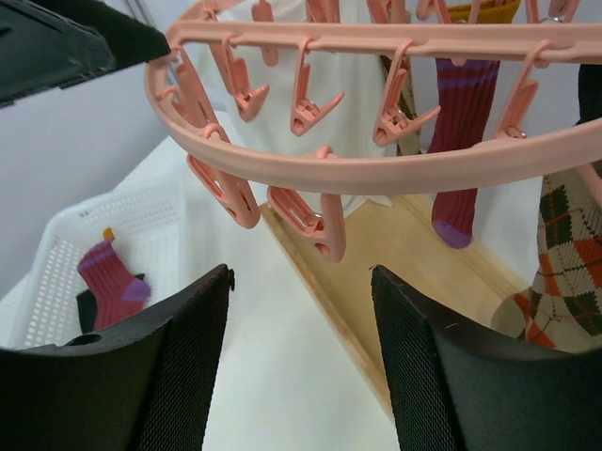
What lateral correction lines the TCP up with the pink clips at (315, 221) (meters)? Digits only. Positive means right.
+0.007
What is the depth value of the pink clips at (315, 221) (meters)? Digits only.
0.193
